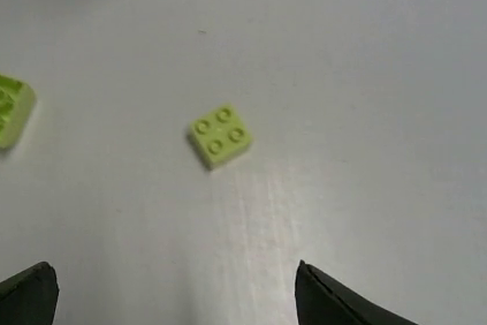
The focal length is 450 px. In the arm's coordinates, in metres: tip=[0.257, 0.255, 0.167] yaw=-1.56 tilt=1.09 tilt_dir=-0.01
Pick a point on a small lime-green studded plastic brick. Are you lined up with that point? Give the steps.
Small lime-green studded plastic brick: pixel (1, 103)
Where the gripper would land if lowered vertically: (176, 297)
Offset right in the image ≈ -0.119 m
Offset up in the image ≈ 0.124 m
Image right, in the arm's axes = (cos(yaw), sin(yaw)) = (cos(-1.56), sin(-1.56)) = (0.011, -1.000)
Image up, in the arm's axes = (-sin(yaw), cos(yaw)) = (1.000, 0.011)
Move = offset right · image right + offset up · image up = -0.119 · (0.011, -1.000) + 0.124 · (1.000, 0.011) = (0.123, 0.120) m
Goal = tip + move = (0.257, 0.255) + (0.123, 0.120) = (0.380, 0.375) m
Length of the move = √(0.123² + 0.120²) = 0.172 m
Lined up (within 0.02 m)? 0.172 ≥ 0.02, so no
